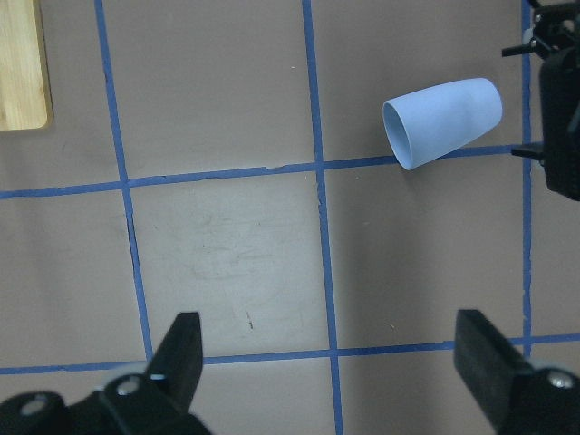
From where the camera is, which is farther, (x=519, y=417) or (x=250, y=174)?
(x=250, y=174)

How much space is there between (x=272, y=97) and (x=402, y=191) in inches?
7.37

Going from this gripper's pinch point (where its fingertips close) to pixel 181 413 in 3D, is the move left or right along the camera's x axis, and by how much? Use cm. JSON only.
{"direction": "left", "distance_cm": 3.4}

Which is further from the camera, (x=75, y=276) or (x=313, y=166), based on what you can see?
(x=75, y=276)

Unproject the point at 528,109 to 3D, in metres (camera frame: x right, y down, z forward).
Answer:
(0.261, -0.121, 0.478)

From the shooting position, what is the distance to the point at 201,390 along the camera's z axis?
0.550 meters

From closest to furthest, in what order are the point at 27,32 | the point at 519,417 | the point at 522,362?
the point at 519,417 → the point at 522,362 → the point at 27,32

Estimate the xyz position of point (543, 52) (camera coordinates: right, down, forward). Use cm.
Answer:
(19.8, -13.2, 33.9)

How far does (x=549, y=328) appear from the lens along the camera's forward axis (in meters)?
0.515

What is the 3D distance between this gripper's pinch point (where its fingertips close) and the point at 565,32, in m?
0.309

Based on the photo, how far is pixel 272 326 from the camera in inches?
20.94

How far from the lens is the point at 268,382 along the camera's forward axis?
0.544 meters

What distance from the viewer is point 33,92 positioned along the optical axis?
49.4 centimetres

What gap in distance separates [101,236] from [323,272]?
276mm

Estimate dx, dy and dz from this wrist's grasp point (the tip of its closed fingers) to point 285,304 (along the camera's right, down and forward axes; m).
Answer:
(-0.027, 0.071, 0.367)

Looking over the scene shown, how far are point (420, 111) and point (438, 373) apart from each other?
1.075ft

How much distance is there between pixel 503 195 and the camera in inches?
19.42

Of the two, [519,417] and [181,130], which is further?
[181,130]

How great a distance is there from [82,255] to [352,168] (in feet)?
1.153

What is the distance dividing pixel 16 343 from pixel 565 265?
69.6 centimetres

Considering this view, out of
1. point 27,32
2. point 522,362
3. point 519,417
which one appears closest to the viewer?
point 519,417

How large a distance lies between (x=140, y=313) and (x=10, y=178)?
0.229 metres

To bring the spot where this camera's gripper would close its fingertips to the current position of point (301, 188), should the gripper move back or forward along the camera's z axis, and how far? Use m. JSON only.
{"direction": "forward", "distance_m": 0.344}

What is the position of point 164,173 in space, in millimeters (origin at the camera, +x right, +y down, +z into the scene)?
(-159, -51, 508)

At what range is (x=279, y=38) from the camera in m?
0.477

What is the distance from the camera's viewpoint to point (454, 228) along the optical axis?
1.647 ft

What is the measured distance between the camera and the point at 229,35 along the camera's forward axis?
479 millimetres
